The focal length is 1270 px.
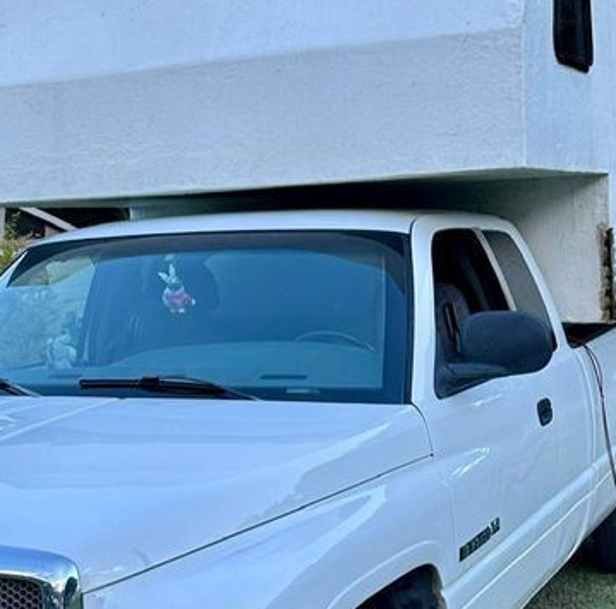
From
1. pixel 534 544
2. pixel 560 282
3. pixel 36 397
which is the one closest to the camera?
pixel 36 397

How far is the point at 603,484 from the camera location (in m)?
5.75

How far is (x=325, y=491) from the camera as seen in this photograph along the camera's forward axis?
3136 millimetres

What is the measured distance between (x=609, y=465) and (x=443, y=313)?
1.83 m

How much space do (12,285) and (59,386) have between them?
854 mm

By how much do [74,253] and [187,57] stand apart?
47.7 inches

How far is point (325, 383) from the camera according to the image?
12.8ft

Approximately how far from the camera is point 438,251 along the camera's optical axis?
4597 mm

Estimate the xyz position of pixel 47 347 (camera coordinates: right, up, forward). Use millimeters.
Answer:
(-901, -148, 4343)

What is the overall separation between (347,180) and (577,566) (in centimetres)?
275

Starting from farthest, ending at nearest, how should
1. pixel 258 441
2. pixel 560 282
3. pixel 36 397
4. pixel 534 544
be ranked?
pixel 560 282 → pixel 534 544 → pixel 36 397 → pixel 258 441

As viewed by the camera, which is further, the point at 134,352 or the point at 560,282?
the point at 560,282

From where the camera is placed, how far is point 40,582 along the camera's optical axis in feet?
8.29

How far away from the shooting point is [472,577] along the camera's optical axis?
13.0 feet

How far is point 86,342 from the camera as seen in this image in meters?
4.32

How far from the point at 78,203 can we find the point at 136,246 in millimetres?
1441

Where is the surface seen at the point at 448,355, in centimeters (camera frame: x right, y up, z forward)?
(46, -17, 426)

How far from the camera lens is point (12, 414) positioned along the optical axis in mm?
3637

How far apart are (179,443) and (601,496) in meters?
3.03

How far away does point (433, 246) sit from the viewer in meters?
4.53

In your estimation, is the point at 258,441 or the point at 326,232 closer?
the point at 258,441

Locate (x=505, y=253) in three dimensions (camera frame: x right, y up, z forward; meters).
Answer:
(0.80, 0.21, 5.32)
